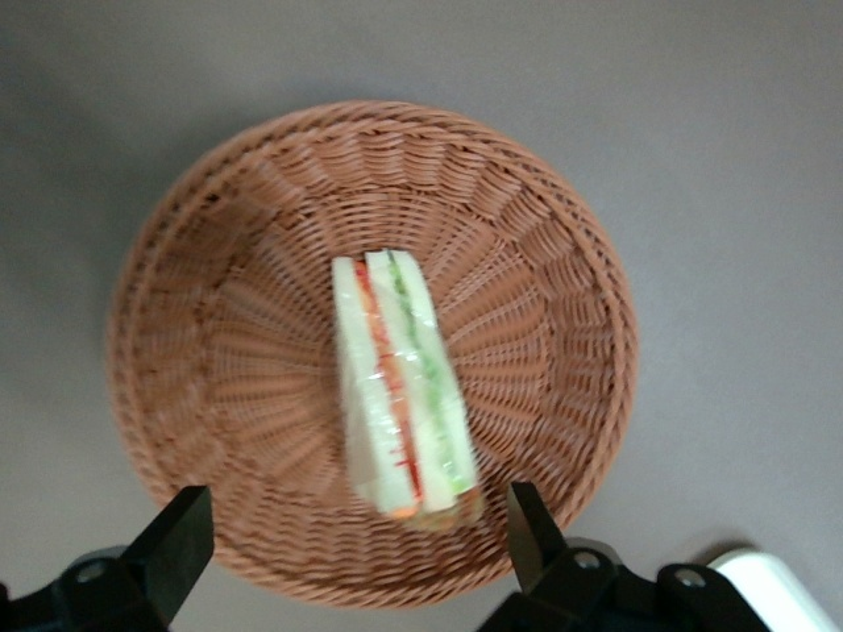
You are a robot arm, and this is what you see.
How wide must the gripper open to fit around the basket at (224, 331) in inches? No need to be exact. -> About 11 in.
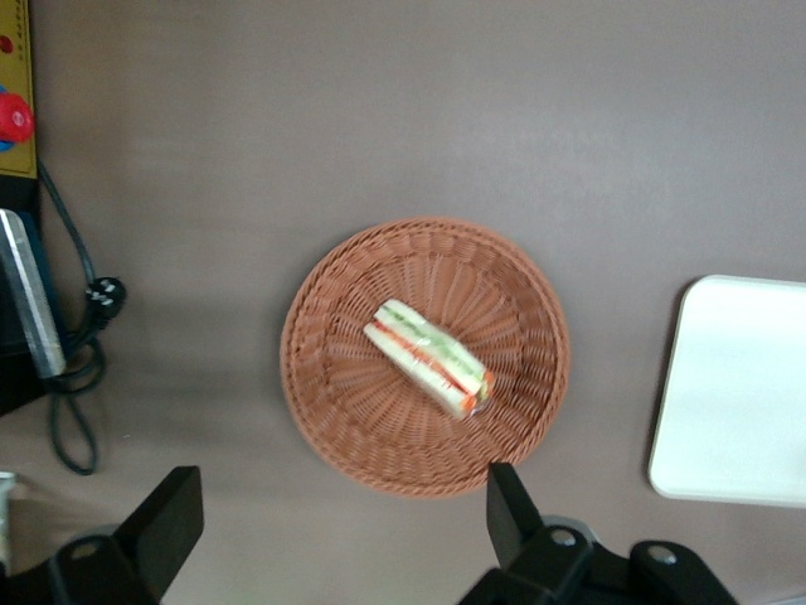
How wide must the gripper open to fit around the sandwich at (428, 359) in inches? No need to be exact. -> About 2 in.
